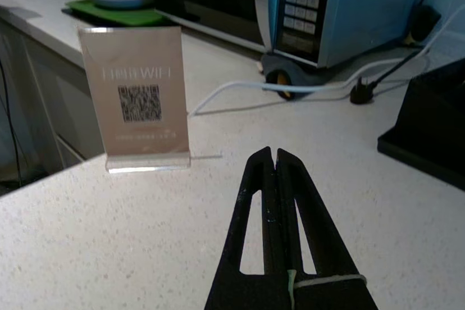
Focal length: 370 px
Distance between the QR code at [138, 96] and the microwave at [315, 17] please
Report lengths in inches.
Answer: ~13.1 in.
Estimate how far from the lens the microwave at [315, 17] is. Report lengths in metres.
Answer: ~0.576 m.
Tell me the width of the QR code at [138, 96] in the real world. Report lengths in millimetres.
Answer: ~42 mm.
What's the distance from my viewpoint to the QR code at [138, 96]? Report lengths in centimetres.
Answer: ~40.1 cm.
